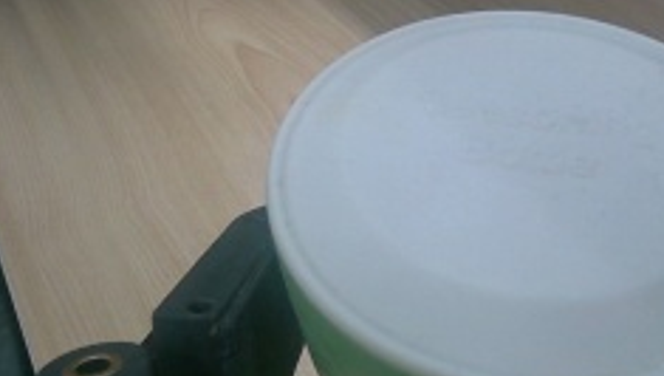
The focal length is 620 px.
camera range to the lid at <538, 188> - 6.4 cm.
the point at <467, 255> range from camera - 6.0 cm.
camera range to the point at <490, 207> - 6.3 cm.
